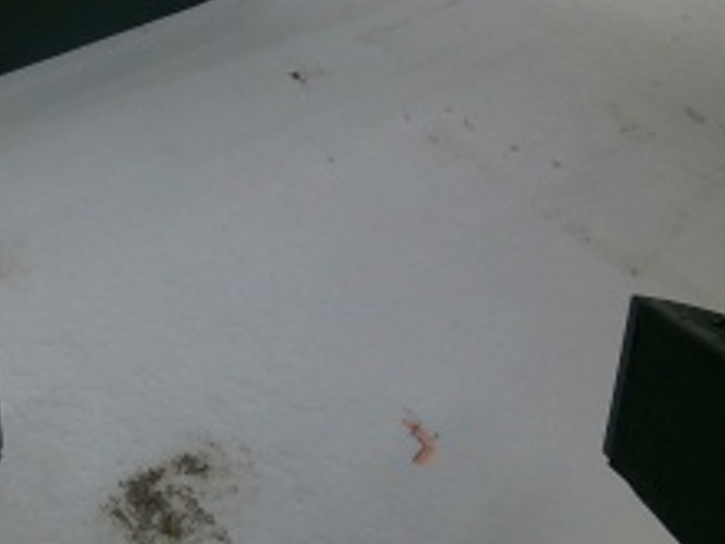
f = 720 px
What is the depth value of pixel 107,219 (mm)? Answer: The depth is 181 mm.
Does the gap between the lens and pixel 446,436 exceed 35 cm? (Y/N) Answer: N.
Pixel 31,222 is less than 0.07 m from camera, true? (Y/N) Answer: N.
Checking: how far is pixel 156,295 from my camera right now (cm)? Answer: The depth is 16.8 cm.
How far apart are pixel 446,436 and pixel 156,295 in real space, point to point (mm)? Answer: The distance is about 75 mm.
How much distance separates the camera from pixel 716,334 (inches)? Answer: Pixel 716,334 sits about 3.5 in away.
